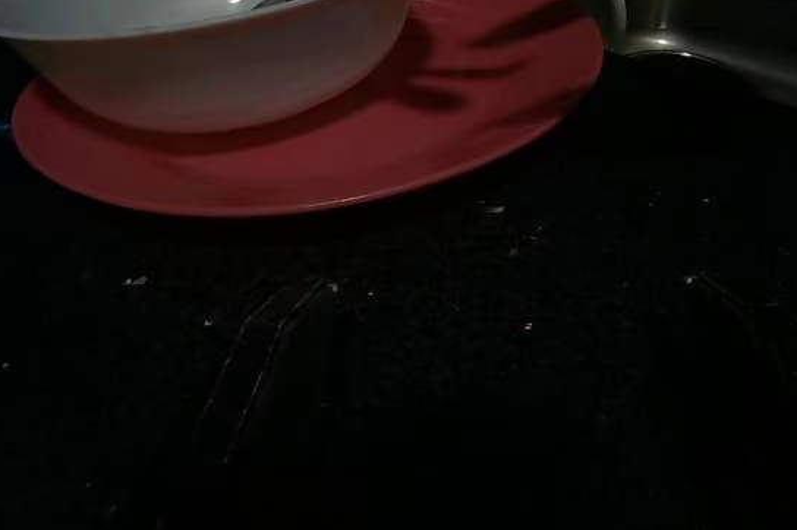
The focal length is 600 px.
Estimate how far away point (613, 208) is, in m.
0.174
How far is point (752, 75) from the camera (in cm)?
23.4
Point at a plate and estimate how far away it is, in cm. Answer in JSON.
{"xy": [478, 107], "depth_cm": 21.5}
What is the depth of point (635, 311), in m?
0.143
